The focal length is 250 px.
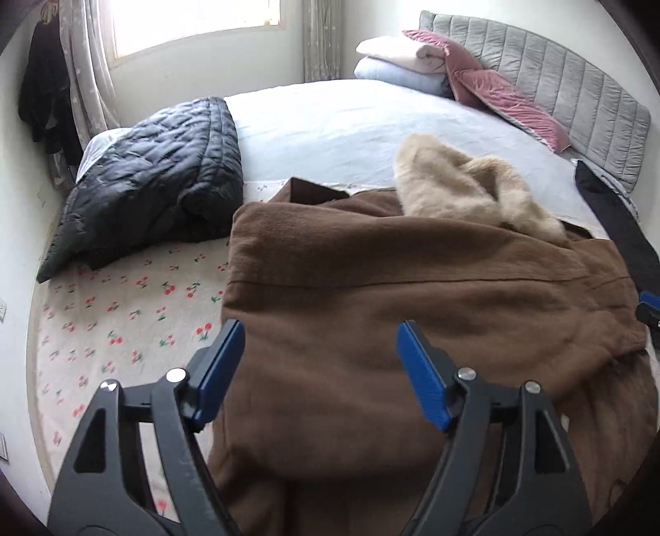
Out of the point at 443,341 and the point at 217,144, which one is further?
the point at 217,144

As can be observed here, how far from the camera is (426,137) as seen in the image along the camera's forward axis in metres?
0.277

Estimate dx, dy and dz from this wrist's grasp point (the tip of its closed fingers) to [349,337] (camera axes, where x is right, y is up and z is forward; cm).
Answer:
(1.7, -0.9, 1.3)

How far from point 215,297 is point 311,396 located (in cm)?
11.9

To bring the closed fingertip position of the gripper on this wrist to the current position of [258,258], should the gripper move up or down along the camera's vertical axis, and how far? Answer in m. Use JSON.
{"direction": "up", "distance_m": 0.037}

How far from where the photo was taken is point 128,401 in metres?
0.054

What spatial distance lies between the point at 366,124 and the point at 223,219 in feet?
1.521

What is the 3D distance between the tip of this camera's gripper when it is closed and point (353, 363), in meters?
0.028

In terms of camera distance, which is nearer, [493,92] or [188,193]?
[188,193]

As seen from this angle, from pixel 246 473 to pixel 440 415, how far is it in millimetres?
98

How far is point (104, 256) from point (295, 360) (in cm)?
23.9

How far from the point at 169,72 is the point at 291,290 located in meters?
2.083

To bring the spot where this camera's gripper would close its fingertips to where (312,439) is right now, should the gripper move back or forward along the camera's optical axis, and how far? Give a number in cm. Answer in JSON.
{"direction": "back", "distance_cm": 3.1}

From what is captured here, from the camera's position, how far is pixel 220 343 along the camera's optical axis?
0.291 ft

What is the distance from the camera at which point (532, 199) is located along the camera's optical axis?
23.1 centimetres

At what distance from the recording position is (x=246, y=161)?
1.253 ft

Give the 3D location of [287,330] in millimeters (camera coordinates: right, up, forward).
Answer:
(-20, -40, 146)

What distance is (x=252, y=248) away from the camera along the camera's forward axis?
16.7 centimetres

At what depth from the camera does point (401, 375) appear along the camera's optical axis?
12.5 centimetres

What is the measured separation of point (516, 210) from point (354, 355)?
26.0cm

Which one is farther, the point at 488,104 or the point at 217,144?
the point at 488,104

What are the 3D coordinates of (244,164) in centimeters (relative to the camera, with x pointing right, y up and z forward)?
(-12.4, 15.8, 37.7)

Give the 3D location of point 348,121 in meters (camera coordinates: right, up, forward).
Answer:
(0.065, 0.337, 0.544)

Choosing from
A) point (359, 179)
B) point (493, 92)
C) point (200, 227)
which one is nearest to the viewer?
point (200, 227)

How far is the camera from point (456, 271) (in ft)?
0.562

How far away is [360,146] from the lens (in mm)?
428

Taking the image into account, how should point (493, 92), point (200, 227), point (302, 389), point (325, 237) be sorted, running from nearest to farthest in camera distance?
point (302, 389) → point (325, 237) → point (200, 227) → point (493, 92)
